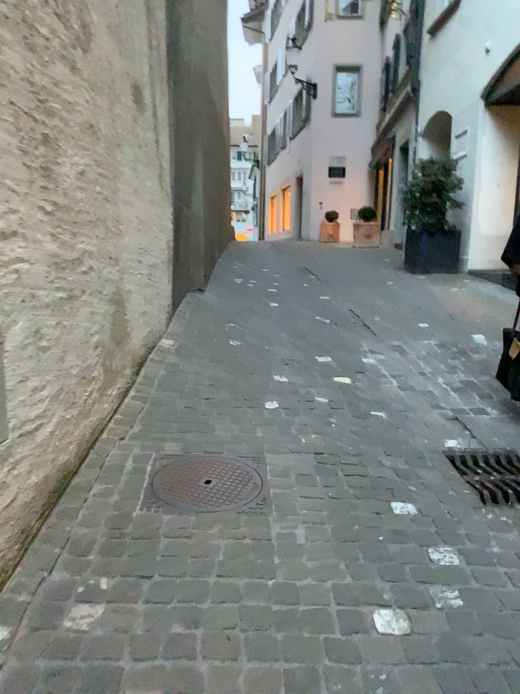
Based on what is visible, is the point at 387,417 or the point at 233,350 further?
the point at 233,350

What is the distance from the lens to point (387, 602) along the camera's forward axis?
1747mm

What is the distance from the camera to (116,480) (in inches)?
93.5

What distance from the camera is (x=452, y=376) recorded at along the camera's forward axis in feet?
12.7

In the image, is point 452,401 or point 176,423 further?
point 452,401

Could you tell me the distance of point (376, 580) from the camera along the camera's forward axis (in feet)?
6.04

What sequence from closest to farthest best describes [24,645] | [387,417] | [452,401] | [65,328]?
[24,645]
[65,328]
[387,417]
[452,401]

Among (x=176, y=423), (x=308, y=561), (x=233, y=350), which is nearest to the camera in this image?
(x=308, y=561)

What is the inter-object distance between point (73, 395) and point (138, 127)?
2102 millimetres

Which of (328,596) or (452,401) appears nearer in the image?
(328,596)

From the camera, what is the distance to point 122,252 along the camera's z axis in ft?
10.1

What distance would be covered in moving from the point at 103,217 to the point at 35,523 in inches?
54.8

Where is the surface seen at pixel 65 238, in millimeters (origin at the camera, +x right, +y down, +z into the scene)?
(-720, -374, 2131)

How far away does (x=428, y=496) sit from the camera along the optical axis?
2.39m

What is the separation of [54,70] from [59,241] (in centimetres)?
60

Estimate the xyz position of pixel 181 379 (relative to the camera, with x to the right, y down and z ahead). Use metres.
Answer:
(-0.48, 0.25, 3.58)

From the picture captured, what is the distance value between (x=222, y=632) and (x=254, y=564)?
32 centimetres

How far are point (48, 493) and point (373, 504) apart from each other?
48.8 inches

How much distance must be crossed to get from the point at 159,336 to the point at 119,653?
3.02m

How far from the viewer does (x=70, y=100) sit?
2.21 metres

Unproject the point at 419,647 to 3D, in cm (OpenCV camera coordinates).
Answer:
(45, 85, 159)

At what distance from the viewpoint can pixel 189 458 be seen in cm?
264

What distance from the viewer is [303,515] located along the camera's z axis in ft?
7.23
